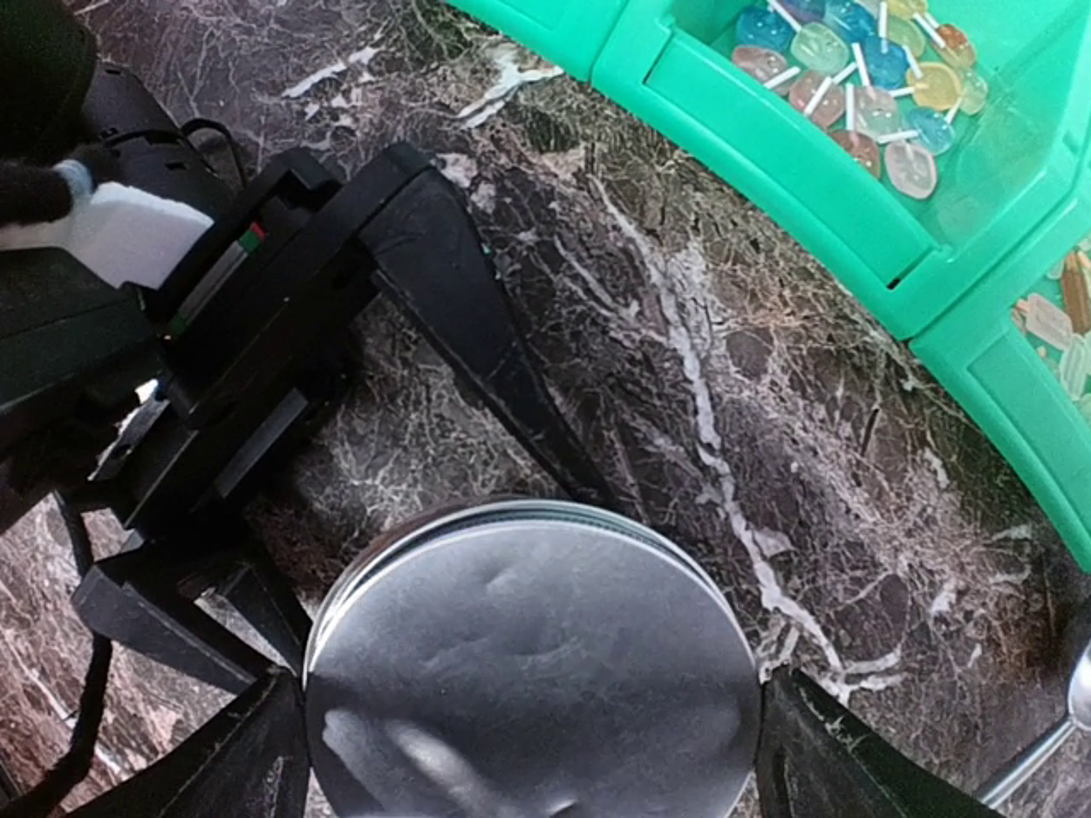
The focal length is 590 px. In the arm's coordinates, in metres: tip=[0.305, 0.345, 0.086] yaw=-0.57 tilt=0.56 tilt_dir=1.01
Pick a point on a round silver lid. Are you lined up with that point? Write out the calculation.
Round silver lid: at (532, 660)
Going straight down, the gripper lands at: (531, 707)
Offset right in the image ≈ 0.001 m
Offset up in the image ≈ 0.010 m
Image right, in the arm's axes = (cos(yaw), sin(yaw)) = (cos(-0.57), sin(-0.57)) = (0.842, -0.540)
Image up, in the arm's axes = (-sin(yaw), cos(yaw)) = (0.540, 0.842)
Move = offset right · image right + offset up · image up = 0.001 · (0.842, -0.540) + 0.010 · (0.540, 0.842) = (0.006, 0.008) m
Goal = tip + move = (0.305, 0.345) + (0.006, 0.008) = (0.311, 0.353) m
Distance to move = √(0.006² + 0.008²) = 0.010 m
Lined up (within 0.02 m)? 0.010 < 0.02, so yes
